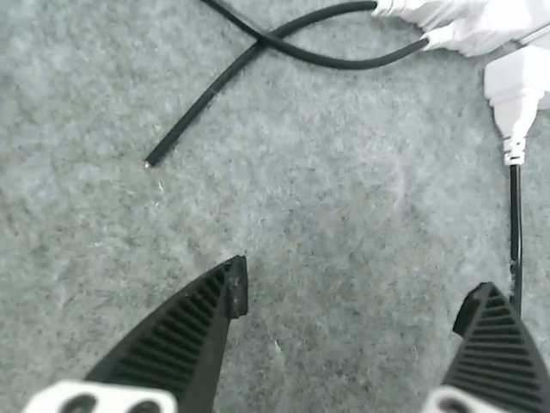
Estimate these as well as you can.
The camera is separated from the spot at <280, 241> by 15.6 centimeters.
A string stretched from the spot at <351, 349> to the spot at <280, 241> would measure 5.5 centimeters.
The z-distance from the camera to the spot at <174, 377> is 8.3 centimeters.
